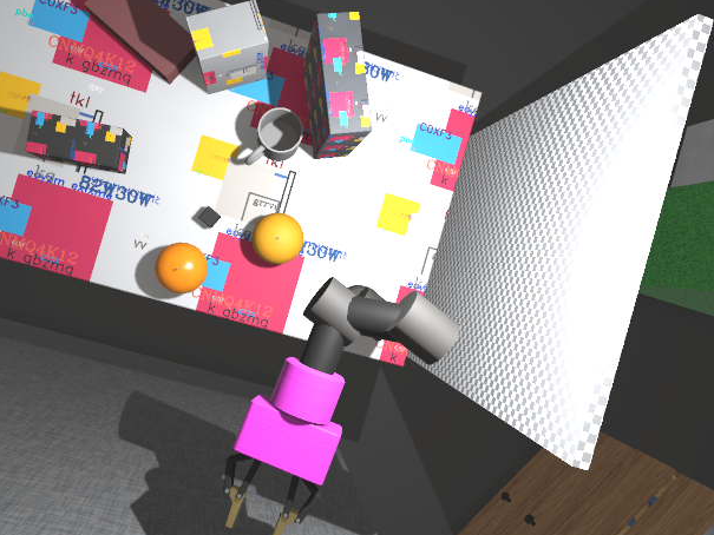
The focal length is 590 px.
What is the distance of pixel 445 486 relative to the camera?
6.226 ft

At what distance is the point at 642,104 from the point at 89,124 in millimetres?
755

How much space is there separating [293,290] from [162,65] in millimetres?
413

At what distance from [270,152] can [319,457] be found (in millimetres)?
481

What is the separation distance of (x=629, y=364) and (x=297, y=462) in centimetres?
167.5

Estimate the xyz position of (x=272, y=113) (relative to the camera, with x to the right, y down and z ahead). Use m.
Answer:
(-0.133, -0.240, 0.910)

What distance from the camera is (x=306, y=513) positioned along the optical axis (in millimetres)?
660

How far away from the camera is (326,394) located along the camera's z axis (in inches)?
25.62

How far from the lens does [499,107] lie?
6.233 ft

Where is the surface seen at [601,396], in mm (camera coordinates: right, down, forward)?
(268, 142, 657)

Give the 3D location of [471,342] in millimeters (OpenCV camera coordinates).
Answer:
(194, 128, 1010)

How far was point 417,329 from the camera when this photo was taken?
2.053 feet

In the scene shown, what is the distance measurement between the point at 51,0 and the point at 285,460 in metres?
0.80

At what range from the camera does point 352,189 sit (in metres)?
1.00

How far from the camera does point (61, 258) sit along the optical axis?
92.2 centimetres

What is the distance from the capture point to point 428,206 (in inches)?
40.44

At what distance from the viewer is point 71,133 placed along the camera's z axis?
2.804 feet
